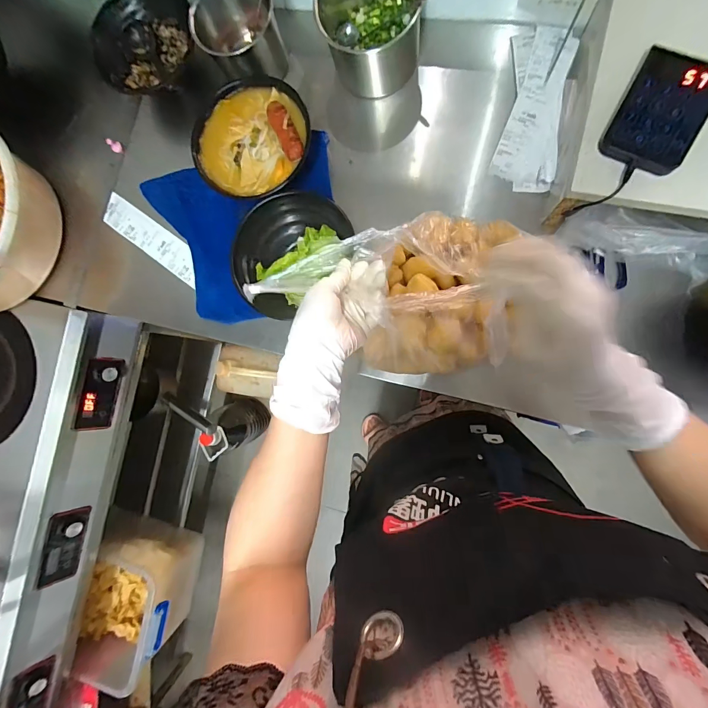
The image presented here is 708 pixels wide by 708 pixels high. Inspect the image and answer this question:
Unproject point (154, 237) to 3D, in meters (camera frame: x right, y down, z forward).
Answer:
(-0.361, -0.214, 0.637)

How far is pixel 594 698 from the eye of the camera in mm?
147

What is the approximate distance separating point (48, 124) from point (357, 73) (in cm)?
75.7

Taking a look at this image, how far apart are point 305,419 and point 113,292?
633mm

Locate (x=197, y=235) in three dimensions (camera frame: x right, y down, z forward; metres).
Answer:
(-0.275, -0.212, 0.621)

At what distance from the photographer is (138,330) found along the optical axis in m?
0.799

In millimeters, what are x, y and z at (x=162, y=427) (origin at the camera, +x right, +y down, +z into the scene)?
(-626, 238, 1172)

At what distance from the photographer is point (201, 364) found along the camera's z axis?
1.237m

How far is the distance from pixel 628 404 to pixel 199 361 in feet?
4.019

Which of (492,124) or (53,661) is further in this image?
(53,661)

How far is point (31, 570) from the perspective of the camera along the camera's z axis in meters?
0.709

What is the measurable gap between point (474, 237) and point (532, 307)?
246 millimetres

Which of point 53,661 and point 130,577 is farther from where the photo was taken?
point 130,577

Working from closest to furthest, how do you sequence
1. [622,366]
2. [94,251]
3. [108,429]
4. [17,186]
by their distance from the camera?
[622,366]
[17,186]
[94,251]
[108,429]

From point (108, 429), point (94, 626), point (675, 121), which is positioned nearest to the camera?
point (675, 121)

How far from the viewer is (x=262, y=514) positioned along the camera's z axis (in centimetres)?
32.2

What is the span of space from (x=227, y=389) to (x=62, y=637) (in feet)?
2.134

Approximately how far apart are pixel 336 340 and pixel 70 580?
91.6 cm

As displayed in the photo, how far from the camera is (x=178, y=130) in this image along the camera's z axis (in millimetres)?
690

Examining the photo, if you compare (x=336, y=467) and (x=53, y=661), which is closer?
(x=53, y=661)

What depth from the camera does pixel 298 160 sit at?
1.725 ft

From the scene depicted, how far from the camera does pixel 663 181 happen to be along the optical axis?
393mm

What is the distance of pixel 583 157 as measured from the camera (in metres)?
0.409
